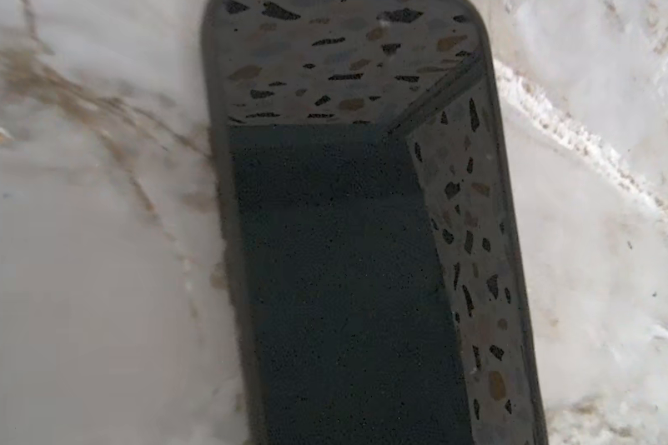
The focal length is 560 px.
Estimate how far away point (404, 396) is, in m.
0.139
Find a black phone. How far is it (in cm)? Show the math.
Pixel: (356, 294)
Edge pixels: (238, 339), (527, 299)
Size in the image = √((527 − 238)² + (339 − 299)²) = 292 px
Real size ≈ 7.6 cm
Depth = focal length × real size ÷ size in the image = 560 × 7.6 ÷ 292 = 14.6 cm
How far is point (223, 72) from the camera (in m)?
0.130
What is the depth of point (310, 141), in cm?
13.5
